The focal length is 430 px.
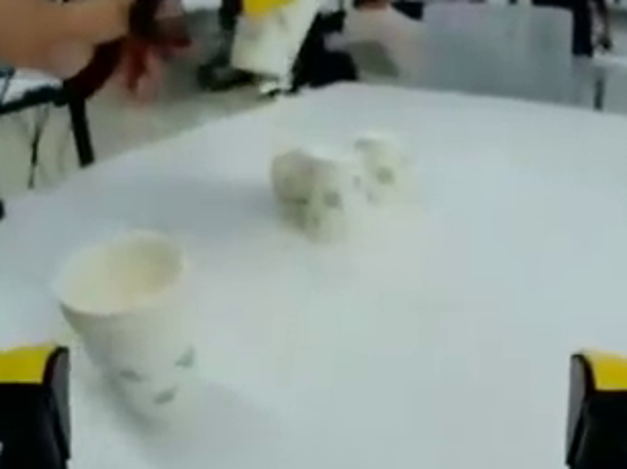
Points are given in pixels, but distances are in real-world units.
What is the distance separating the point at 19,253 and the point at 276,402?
34.5 centimetres

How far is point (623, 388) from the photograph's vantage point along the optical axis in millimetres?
75

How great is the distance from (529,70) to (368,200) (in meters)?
0.822

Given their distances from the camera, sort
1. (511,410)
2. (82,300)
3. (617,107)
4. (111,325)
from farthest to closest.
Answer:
(617,107) → (511,410) → (82,300) → (111,325)

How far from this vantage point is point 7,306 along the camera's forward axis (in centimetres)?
31.7

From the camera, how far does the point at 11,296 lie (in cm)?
33.1

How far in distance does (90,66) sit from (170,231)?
0.197 metres

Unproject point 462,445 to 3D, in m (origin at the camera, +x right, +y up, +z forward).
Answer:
(0.080, -0.119, 0.209)

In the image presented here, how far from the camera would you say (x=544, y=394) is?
0.230 metres

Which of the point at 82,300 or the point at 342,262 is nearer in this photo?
the point at 82,300

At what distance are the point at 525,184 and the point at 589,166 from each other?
0.157m

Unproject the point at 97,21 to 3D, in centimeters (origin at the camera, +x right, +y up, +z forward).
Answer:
(-17.8, 16.6, 28.8)

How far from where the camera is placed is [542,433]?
205 millimetres

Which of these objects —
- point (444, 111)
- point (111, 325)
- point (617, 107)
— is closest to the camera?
point (111, 325)

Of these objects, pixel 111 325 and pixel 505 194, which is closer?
pixel 111 325

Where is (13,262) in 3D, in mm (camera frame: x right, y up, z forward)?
(-318, -42, 383)

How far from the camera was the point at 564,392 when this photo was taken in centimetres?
22.7

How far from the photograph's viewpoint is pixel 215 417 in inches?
9.34

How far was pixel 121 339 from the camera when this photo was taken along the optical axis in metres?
0.185

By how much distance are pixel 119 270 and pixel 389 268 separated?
228 mm

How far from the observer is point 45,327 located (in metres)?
0.299

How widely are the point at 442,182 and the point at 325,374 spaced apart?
0.351m
